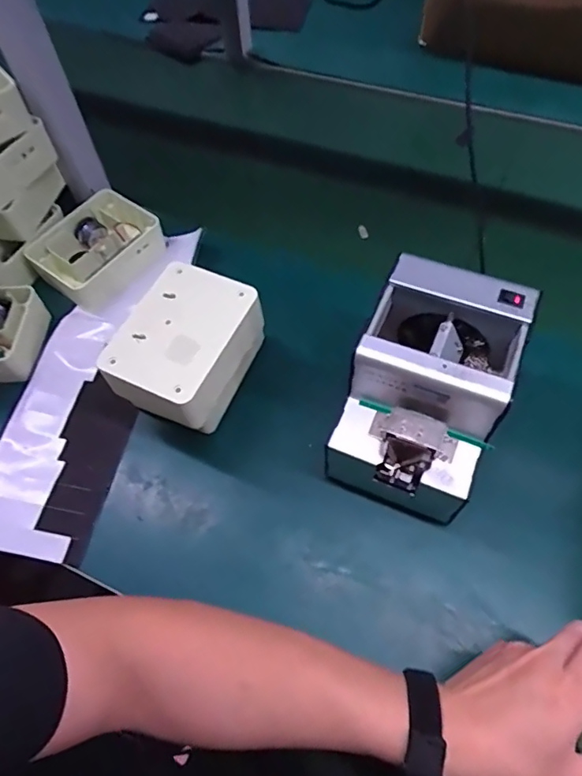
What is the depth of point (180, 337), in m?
0.461
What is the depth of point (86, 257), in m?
0.621
